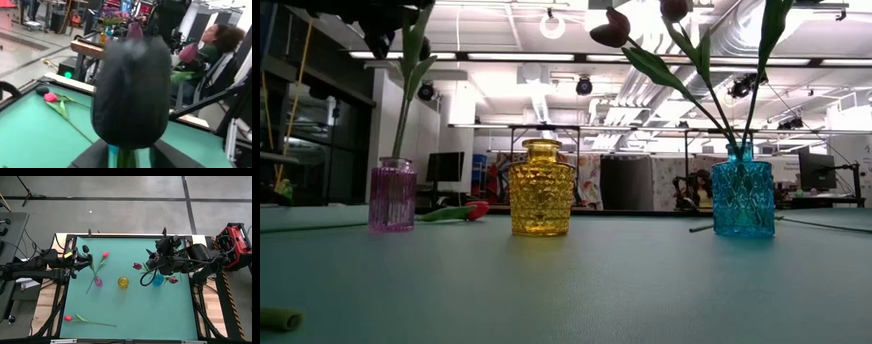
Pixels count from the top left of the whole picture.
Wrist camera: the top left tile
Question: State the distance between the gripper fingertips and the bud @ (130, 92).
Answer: 0.03 meters

